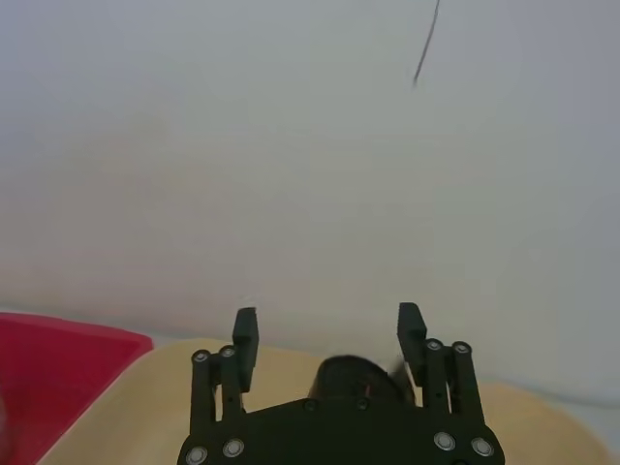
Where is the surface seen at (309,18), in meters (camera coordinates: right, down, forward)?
(-0.002, -0.170, 0.300)

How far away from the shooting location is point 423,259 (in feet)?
1.168

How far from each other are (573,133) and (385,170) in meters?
0.145

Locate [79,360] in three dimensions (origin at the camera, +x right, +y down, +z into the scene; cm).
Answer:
(-21.6, 12.0, 35.2)

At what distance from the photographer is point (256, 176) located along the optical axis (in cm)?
35.9

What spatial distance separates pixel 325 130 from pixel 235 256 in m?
0.159

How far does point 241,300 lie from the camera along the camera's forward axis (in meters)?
0.409

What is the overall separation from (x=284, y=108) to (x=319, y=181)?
7.1 cm

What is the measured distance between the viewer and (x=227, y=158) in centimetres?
35.7

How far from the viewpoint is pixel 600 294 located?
0.331 m

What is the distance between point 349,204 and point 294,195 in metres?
0.052

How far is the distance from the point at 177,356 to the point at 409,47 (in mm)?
313

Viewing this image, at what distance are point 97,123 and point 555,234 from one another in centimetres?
42.9

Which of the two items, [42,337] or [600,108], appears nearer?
[600,108]

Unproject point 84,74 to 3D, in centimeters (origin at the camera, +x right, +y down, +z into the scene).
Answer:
(-21.0, -14.7, 34.8)

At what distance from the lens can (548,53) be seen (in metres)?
0.273

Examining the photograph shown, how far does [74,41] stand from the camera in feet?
1.106

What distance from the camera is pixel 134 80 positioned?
344 millimetres

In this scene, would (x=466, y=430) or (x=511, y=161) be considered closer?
(x=466, y=430)

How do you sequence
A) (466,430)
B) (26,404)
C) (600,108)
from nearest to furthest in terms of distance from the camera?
(466,430), (600,108), (26,404)

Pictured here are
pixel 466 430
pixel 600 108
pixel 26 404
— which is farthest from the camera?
pixel 26 404

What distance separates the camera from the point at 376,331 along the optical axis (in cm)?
39.4
